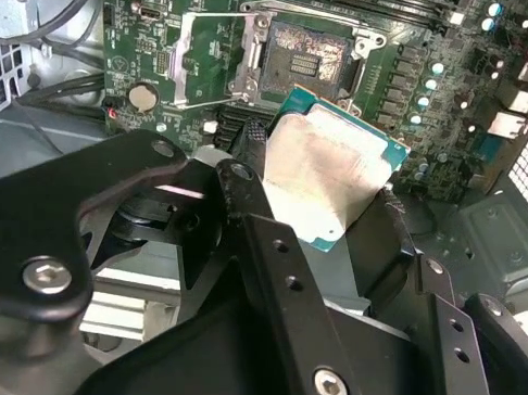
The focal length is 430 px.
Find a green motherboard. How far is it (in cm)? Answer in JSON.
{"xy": [405, 34], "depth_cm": 29.6}
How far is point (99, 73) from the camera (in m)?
0.33
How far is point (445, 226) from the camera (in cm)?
33.5
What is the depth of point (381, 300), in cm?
12.0
